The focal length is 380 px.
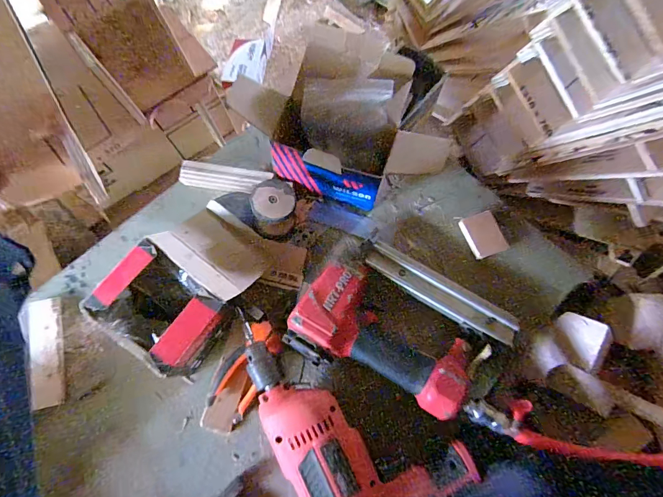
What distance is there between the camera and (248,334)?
0.415 m

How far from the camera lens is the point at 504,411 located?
399mm

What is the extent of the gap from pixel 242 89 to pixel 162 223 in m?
0.201

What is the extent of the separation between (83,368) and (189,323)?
0.565 ft

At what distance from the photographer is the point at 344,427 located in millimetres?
381

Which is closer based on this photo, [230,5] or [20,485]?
[20,485]

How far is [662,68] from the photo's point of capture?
1.014ft

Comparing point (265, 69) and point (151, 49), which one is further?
point (265, 69)

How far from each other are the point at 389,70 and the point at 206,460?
1.540 ft

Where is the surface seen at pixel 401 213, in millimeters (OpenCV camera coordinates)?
(92, -46, 504)

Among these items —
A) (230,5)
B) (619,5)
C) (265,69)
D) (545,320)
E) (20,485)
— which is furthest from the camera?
(230,5)

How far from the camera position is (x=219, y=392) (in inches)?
16.19

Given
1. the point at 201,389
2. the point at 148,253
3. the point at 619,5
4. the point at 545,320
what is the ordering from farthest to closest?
the point at 545,320 → the point at 201,389 → the point at 148,253 → the point at 619,5

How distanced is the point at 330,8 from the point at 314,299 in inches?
31.79

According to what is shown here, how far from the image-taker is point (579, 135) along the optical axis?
0.407 m

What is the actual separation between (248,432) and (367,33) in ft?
2.820

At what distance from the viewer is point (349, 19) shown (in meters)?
0.905

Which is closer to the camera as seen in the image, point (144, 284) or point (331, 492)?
point (331, 492)

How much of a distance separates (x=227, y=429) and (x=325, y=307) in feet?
0.571

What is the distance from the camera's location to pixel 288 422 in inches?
14.53

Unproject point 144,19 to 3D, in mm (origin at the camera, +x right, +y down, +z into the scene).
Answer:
(-206, -252, 423)

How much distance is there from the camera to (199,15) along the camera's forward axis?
3.197 feet

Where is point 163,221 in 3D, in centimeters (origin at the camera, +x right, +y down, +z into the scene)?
(-22.0, -3.5, 50.1)
